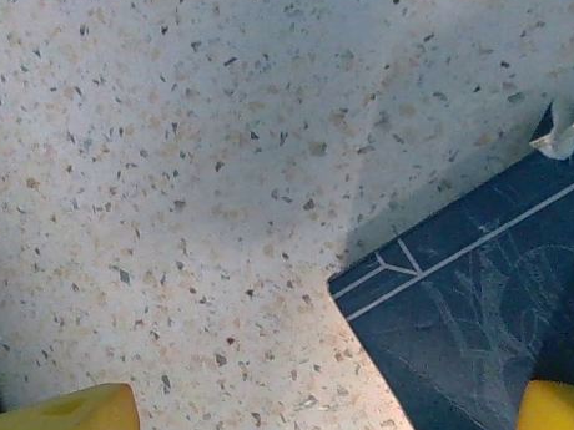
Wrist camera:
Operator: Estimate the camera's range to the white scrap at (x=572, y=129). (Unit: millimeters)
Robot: 82 mm.
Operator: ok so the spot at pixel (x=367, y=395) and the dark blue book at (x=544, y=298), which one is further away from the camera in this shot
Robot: The spot at pixel (x=367, y=395).
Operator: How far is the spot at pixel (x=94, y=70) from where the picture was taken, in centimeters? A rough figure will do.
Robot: 14 cm.
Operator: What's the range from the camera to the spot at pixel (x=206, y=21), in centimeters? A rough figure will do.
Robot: 12 cm.
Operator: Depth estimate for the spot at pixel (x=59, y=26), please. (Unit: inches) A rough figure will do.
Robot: 6 in.
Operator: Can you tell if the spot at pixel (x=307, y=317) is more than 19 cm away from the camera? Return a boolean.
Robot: False
